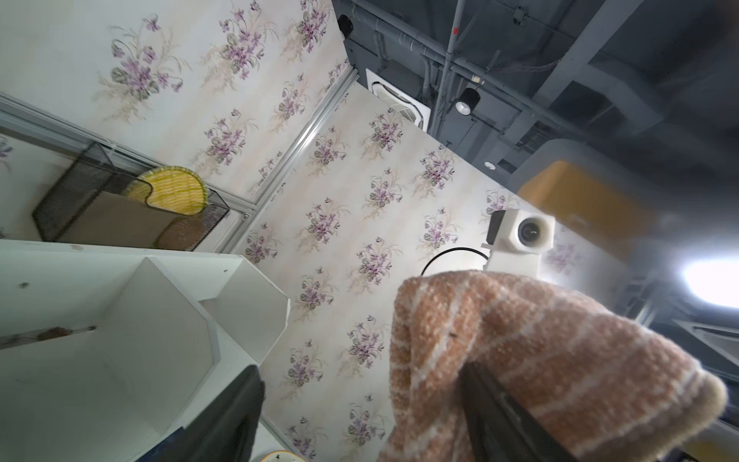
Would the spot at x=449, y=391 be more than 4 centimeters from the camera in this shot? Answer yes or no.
Yes.
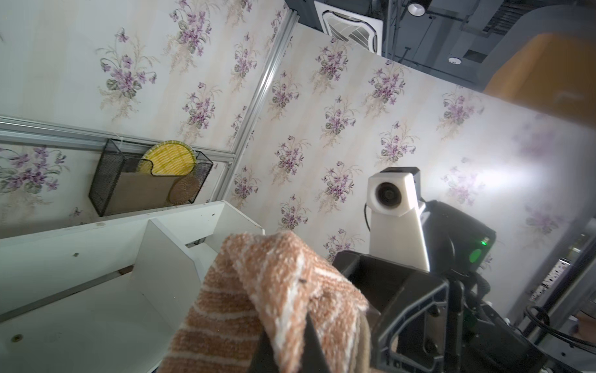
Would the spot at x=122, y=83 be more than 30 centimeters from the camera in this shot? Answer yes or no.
Yes.
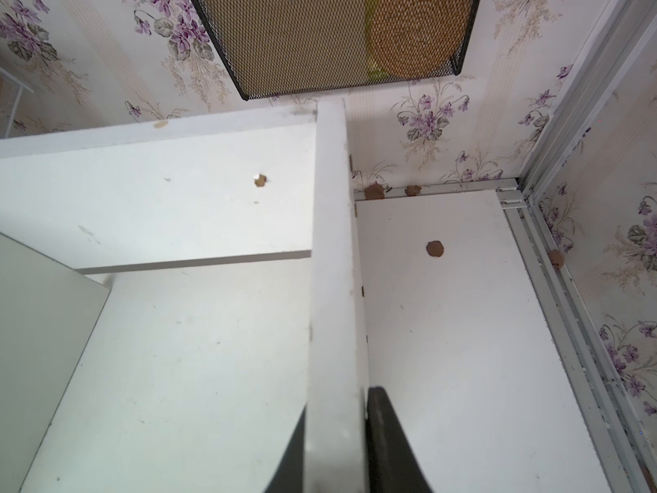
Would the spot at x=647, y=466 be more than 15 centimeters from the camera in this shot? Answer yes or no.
Yes.
